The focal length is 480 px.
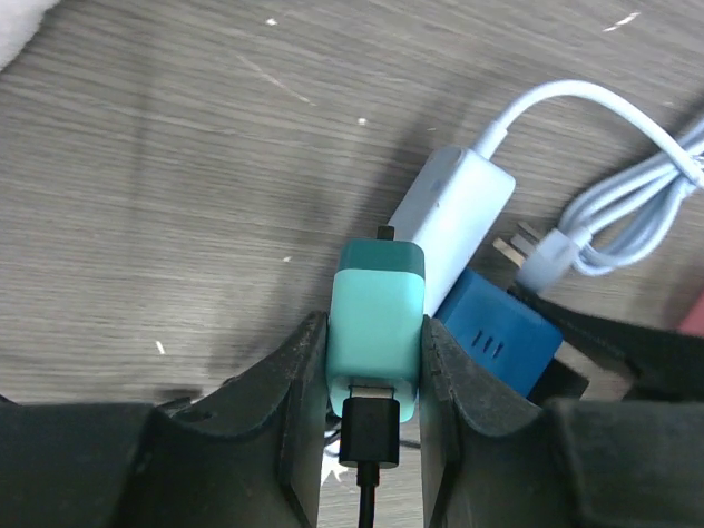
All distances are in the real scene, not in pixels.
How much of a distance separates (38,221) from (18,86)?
0.163 feet

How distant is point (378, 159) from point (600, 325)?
0.415 feet

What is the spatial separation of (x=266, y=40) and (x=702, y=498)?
0.211m

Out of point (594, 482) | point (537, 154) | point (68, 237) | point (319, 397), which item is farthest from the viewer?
point (537, 154)

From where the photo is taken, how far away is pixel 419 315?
13.4cm

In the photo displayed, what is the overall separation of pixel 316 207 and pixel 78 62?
0.107 metres

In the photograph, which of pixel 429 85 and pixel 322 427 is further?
pixel 429 85

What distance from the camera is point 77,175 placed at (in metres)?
0.193

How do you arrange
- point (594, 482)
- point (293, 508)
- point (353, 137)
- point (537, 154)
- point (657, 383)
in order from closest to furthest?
1. point (594, 482)
2. point (293, 508)
3. point (657, 383)
4. point (353, 137)
5. point (537, 154)

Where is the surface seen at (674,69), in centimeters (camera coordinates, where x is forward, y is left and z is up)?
(27.3, -19.1, 11.5)

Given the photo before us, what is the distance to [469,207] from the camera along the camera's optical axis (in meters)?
0.197

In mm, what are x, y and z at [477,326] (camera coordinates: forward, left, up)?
(204, -54, -27)

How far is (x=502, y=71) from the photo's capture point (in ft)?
0.784

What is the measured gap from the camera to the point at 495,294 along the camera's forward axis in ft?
0.672

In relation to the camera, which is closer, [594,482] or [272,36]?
[594,482]

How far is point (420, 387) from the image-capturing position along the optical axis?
0.125 meters

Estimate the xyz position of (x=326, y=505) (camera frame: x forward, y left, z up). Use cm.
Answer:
(27.6, 1.4, -13.9)

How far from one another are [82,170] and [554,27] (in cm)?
23.1

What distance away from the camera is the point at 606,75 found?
0.259 metres

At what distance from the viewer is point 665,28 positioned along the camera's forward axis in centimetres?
26.4

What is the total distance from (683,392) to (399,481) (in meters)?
0.176

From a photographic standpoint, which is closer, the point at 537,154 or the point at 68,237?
the point at 68,237

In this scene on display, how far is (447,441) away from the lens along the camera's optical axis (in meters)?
0.078
